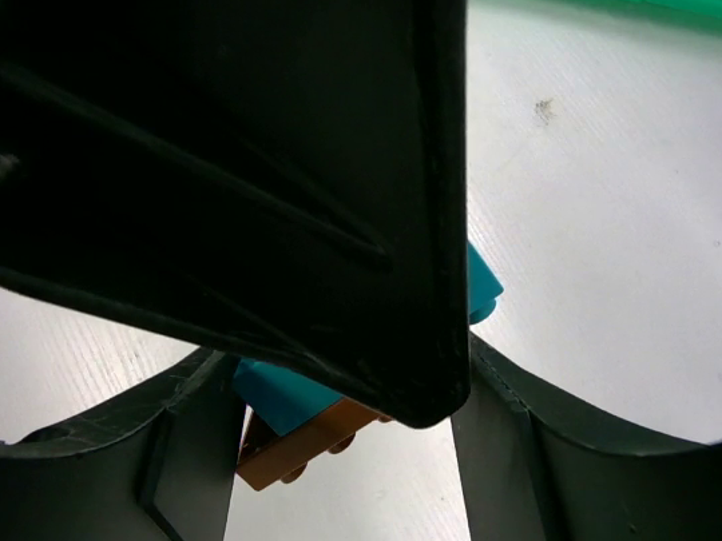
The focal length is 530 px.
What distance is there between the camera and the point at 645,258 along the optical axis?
33.8cm

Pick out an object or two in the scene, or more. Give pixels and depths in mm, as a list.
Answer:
- brown-orange brick [309,449]: 128 mm

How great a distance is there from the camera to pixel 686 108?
36.5 cm

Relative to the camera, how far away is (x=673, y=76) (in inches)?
14.61

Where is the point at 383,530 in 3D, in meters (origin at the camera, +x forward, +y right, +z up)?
(0.298, 0.012, -0.147)

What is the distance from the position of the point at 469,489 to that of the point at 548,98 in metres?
0.320

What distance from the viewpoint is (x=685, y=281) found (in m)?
0.334

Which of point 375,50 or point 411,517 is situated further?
point 411,517

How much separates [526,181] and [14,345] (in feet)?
1.141

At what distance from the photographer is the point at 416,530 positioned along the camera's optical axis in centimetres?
29.8

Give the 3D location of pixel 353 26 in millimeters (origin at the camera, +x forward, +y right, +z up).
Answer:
(54, -1, 25)

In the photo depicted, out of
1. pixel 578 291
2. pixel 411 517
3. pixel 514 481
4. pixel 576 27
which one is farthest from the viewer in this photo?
pixel 576 27

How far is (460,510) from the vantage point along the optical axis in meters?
0.300

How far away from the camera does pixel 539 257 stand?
0.338 m

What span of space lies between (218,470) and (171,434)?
0.033m

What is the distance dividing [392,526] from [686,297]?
228 millimetres

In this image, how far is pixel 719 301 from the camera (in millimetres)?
330

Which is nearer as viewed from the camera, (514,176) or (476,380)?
(476,380)
